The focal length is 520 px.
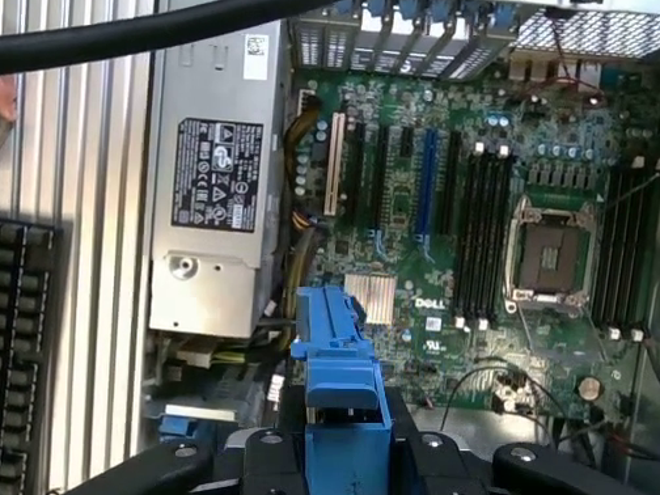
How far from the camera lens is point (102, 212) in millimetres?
476

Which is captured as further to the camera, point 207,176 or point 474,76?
point 474,76

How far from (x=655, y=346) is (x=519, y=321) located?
116 millimetres

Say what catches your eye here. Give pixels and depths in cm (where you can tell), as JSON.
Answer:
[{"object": "blue carrier", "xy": [346, 405], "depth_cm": 12.0}, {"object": "motherboard", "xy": [498, 221], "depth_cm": 46.3}, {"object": "black cable", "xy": [210, 20]}, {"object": "power supply", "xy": [218, 190], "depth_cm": 30.8}]

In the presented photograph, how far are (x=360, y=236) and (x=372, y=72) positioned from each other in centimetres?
14.3

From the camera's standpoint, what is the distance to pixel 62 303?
1.568ft

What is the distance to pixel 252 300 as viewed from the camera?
31.4cm

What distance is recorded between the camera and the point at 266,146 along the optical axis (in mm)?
308

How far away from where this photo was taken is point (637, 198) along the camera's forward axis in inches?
18.38

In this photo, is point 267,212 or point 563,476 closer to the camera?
point 563,476

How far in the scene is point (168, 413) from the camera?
0.328 m

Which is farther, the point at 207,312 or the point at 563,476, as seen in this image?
the point at 207,312

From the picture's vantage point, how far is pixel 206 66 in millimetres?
301

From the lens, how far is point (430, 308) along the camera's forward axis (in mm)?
469

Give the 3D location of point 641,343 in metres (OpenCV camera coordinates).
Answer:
(0.281, 0.087, 0.476)

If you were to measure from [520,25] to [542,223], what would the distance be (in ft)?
0.603

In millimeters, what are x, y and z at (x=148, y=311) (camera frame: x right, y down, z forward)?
(-113, 40, 314)

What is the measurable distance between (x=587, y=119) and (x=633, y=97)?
45mm
